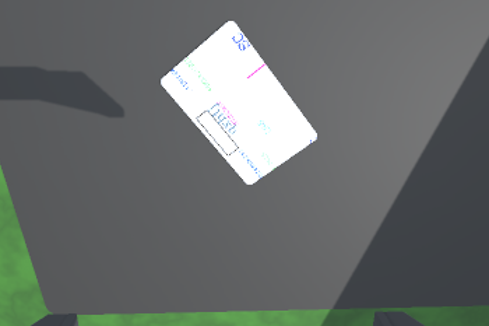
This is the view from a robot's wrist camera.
**lateral delta fingertips to the card**
right 0.3 inches

**What is the current distance between the fingertips and point (337, 42)?**
about 5.9 inches

**How far should the fingers shift up or down, in the wrist frame, to be in line with the card?**
up 1.7 inches

**How far forward of the tool tip is the card, along the tool axis?**
about 4.5 inches

